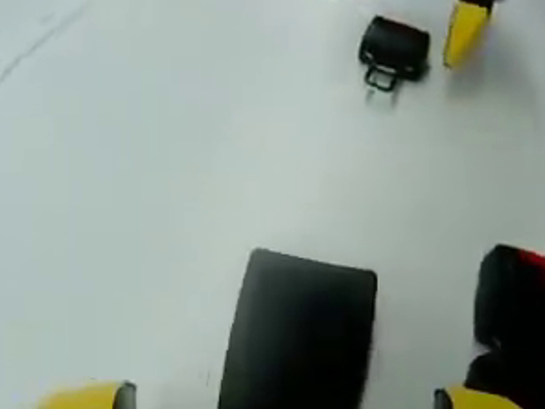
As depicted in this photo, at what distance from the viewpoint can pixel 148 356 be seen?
145 mm

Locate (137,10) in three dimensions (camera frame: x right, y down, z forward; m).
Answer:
(-0.127, -0.182, 0.319)

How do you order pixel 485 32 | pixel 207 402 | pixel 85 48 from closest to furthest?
pixel 207 402, pixel 85 48, pixel 485 32

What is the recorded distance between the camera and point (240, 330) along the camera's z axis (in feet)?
0.438

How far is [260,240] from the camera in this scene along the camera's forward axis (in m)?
0.181

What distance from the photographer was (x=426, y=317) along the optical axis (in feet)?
0.528

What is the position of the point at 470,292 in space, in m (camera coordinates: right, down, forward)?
(0.095, 0.042, 0.169)

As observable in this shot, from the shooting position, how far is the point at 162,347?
0.487 feet

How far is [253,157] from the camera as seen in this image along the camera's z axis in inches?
8.34

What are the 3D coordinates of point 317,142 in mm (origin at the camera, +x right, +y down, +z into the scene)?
(26, -35, 221)

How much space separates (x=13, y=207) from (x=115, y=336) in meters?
0.100

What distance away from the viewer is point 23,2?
1.153ft

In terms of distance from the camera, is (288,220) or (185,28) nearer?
(288,220)

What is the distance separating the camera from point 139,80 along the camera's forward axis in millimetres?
251

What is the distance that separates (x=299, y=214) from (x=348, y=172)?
0.041 meters

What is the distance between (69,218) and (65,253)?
0.021 metres

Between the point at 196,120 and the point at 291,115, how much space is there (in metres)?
0.058

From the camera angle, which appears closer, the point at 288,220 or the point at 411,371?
the point at 411,371

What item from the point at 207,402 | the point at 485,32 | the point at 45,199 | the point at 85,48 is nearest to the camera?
the point at 207,402

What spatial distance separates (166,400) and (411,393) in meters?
0.098

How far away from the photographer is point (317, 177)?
0.206 m

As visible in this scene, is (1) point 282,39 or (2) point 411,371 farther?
(1) point 282,39

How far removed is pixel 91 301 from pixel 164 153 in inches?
3.58
